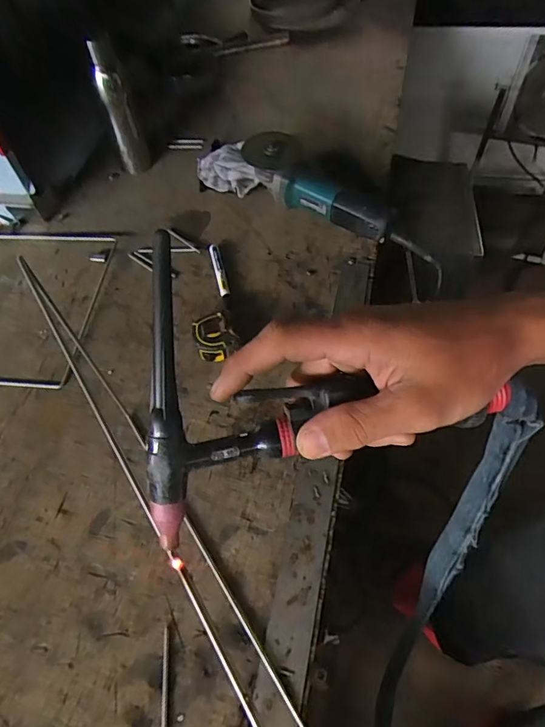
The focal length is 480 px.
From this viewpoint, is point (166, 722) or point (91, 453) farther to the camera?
point (91, 453)

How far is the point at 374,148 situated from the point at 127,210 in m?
0.506

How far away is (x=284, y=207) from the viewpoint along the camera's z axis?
85.2 centimetres

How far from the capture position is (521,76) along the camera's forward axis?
5.035ft

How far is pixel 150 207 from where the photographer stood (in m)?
0.913

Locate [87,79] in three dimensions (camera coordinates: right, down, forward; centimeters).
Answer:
(-31.3, -48.0, 81.0)

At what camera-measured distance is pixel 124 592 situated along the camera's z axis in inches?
21.10

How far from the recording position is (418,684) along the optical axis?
1.100 meters

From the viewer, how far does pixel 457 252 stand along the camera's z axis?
0.963m

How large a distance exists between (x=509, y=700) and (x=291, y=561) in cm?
89.2

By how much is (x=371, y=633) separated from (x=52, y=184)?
1204 millimetres

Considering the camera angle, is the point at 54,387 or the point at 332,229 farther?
the point at 332,229

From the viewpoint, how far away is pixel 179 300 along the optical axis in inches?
30.17

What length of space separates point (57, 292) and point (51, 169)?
10.43 inches

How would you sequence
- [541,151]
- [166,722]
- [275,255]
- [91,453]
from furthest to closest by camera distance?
[541,151] > [275,255] > [91,453] > [166,722]

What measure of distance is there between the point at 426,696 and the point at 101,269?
45.38 inches

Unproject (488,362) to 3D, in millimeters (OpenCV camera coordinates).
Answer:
(105, 0, 233)

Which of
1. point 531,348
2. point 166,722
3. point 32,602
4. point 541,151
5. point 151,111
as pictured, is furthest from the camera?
point 541,151

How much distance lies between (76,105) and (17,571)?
75.0cm

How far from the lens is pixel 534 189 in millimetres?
2014

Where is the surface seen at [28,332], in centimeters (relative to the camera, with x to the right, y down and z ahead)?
(-37.9, -4.8, 74.2)

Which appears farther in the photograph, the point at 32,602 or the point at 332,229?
the point at 332,229

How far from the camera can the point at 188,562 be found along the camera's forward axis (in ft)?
1.806
